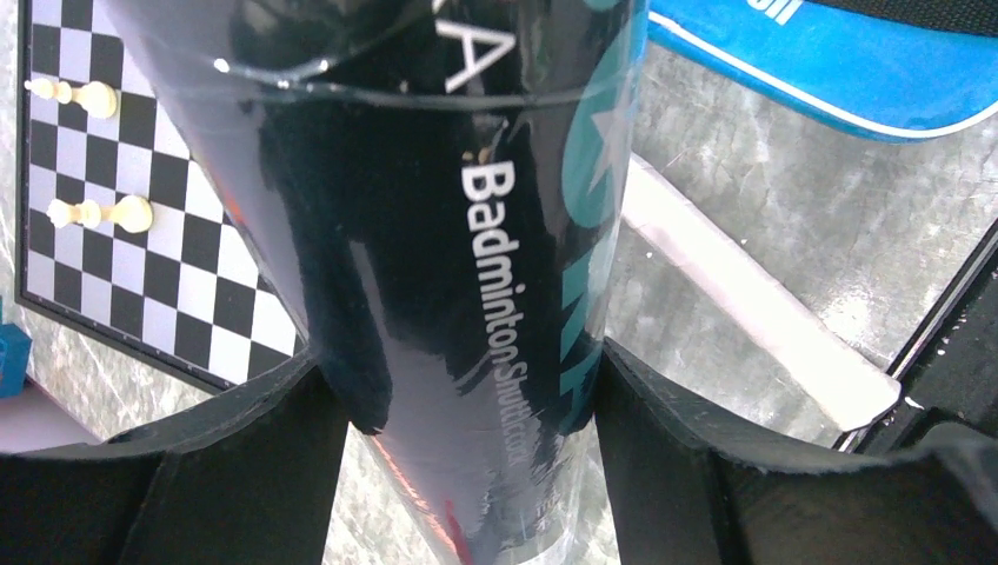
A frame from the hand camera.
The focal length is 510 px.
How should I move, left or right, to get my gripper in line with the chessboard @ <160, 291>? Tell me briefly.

Relative to the end effector, the chessboard @ <160, 291> falls on the left.

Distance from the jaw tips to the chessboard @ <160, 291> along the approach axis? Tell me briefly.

Depth-wise, along the approach, the chessboard @ <160, 291> lies in front of the fingers by 5.7 inches.

